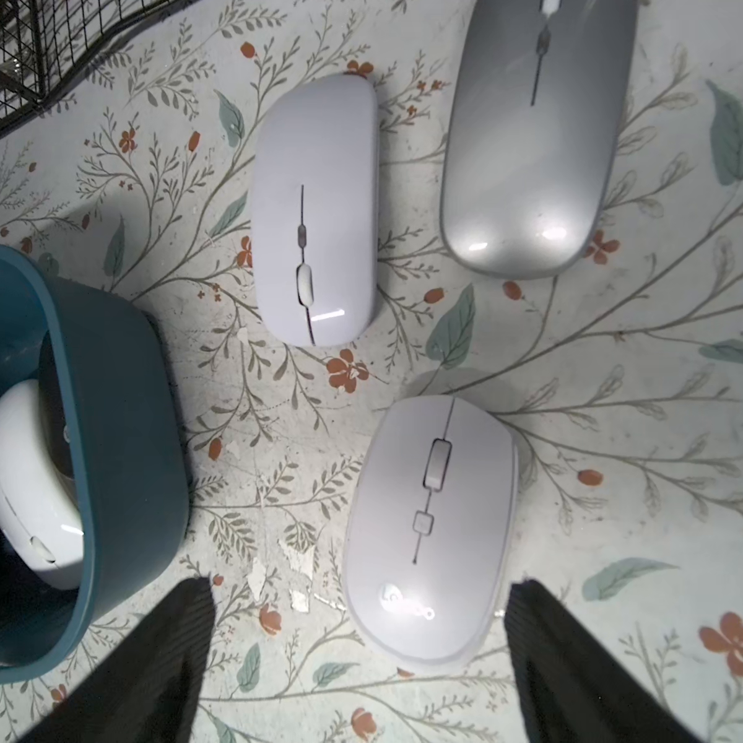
required jaw opening for the slim white mouse @ 437,486 (cm): 5.7
the slim white mouse @ 437,486 depth estimate (cm): 15.0
